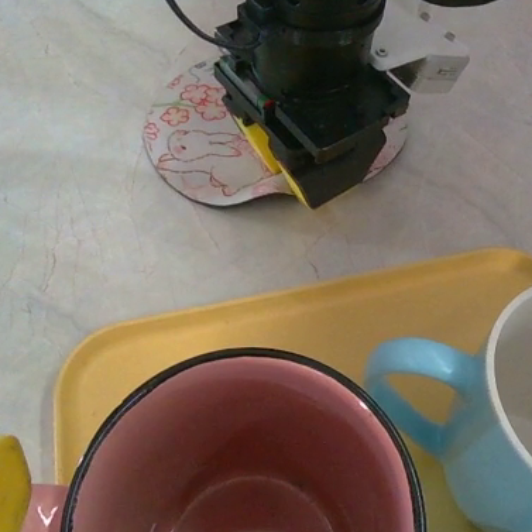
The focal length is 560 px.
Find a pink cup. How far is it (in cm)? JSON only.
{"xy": [247, 472], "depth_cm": 23.5}
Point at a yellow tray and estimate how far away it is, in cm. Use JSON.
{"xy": [448, 301], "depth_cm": 30.7}
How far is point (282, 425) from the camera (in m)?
0.188
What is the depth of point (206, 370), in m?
0.157
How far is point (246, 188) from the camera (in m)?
0.349
